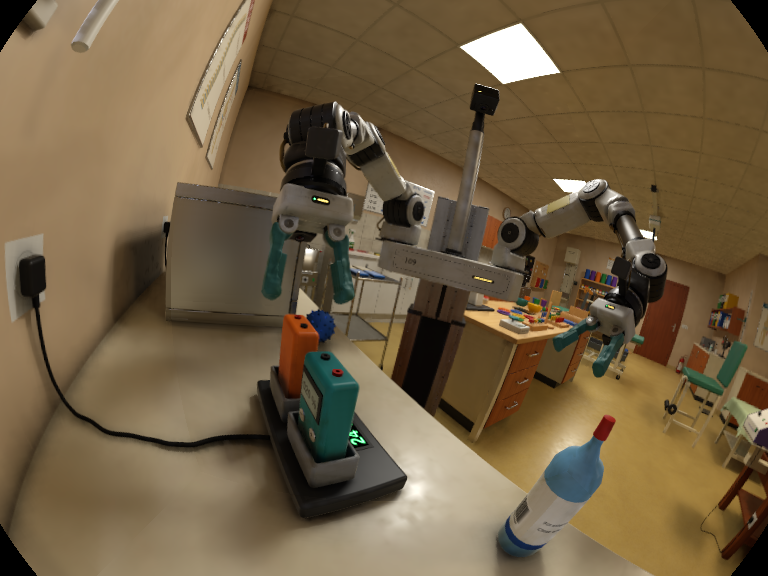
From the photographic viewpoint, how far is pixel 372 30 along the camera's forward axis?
1420mm

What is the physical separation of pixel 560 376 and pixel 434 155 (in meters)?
3.778

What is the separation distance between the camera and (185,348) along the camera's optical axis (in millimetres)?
397

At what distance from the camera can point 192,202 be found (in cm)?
44.0

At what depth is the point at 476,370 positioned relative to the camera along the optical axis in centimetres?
168.6

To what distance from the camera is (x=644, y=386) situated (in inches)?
109.20

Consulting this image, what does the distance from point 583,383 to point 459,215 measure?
339.3 cm

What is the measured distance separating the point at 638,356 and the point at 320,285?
7789 millimetres

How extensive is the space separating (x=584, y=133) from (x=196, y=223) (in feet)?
10.589

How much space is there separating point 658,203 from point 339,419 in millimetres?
4820

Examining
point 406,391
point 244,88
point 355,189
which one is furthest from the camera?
point 355,189

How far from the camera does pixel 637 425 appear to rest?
1710mm

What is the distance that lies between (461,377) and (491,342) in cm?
35.7

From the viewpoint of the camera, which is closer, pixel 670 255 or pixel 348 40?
pixel 348 40

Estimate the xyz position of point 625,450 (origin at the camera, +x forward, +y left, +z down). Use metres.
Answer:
(1.354, -2.060, 1.386)

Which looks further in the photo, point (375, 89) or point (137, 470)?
point (375, 89)

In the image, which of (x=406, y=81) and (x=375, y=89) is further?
(x=375, y=89)

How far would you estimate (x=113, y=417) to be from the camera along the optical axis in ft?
0.602

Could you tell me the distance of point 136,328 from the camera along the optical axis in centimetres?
38.6

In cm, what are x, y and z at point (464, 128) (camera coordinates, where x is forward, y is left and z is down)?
(290.4, -101.1, -200.3)

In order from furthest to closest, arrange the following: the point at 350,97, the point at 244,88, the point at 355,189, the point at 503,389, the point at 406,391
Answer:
the point at 355,189, the point at 350,97, the point at 244,88, the point at 503,389, the point at 406,391

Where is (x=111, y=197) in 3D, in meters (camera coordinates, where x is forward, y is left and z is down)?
(0.292, 0.492, -0.163)

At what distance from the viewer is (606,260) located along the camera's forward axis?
5921mm
